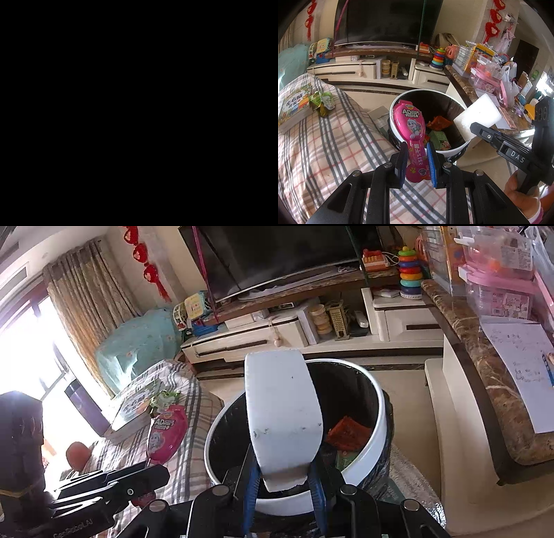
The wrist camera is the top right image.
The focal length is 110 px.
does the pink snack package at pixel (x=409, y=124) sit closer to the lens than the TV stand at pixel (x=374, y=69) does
Yes
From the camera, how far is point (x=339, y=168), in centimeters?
13.4 centimeters
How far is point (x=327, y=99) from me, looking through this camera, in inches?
9.0 inches
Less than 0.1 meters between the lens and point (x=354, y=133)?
No
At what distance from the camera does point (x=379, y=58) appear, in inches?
36.4 inches
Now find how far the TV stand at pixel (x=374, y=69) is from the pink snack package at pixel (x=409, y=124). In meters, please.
1.029 meters
